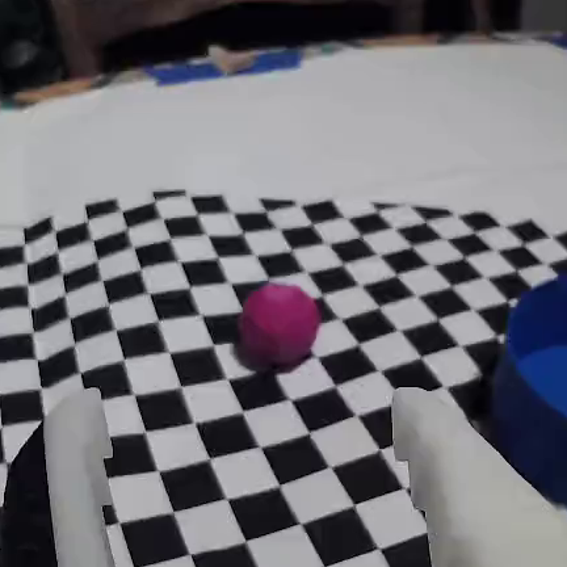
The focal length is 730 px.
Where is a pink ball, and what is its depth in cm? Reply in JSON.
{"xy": [281, 318], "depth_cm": 28.7}
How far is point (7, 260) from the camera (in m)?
0.36
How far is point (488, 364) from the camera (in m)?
0.31
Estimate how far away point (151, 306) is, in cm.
32.4
